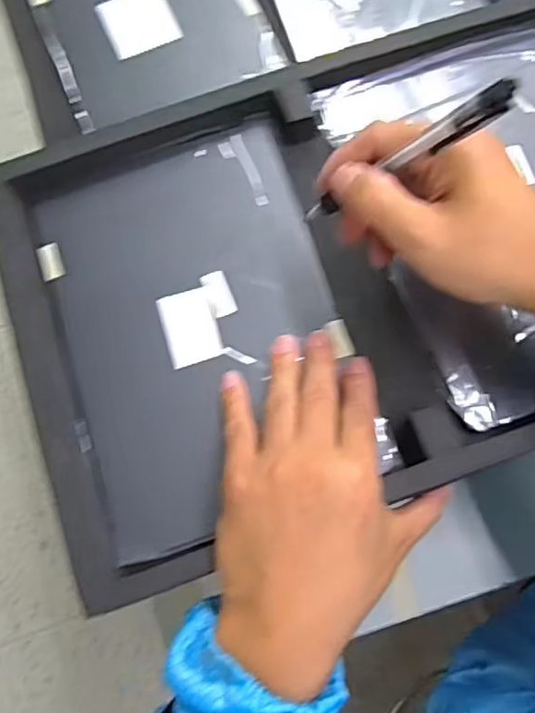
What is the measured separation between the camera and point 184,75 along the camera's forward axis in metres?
0.516

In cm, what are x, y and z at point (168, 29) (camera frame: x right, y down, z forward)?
(-8.1, -26.9, 52.0)

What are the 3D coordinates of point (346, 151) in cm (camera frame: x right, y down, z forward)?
(4.1, -10.4, 31.4)

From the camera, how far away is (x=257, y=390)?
360 millimetres

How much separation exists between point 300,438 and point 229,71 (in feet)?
1.117

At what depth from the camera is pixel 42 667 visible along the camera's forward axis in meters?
1.040

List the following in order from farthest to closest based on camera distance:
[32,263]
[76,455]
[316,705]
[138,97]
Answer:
[138,97] → [32,263] → [76,455] → [316,705]

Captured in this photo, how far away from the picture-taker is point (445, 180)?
289 millimetres

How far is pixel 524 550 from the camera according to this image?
0.505m

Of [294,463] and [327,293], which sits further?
[327,293]

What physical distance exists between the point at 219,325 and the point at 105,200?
4.80 inches

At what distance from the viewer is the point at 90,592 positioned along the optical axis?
331mm

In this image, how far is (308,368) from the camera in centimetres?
35.3

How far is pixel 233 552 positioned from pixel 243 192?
0.767 ft

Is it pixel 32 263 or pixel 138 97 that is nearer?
pixel 32 263

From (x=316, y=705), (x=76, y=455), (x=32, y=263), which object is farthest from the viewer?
(x=32, y=263)

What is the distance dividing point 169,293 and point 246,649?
0.216 metres

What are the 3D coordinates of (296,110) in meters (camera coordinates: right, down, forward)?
(0.020, -0.164, 0.412)

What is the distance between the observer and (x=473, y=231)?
0.281 m

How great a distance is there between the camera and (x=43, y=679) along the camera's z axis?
1.036m

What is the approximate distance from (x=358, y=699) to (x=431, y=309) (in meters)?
0.868

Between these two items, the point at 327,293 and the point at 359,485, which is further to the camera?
the point at 327,293

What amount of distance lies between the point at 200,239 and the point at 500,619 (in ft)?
1.572
